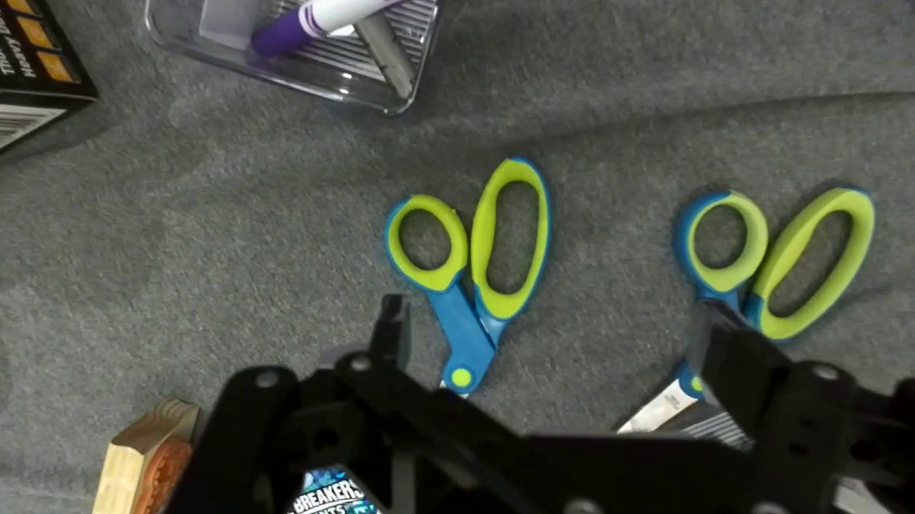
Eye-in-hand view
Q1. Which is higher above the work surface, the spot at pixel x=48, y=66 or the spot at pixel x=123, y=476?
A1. The spot at pixel x=123, y=476.

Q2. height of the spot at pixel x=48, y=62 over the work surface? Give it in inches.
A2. Around 0.9 inches.

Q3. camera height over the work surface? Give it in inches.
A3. Around 10.4 inches.

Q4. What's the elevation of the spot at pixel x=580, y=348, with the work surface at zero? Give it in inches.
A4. Around 0.0 inches.

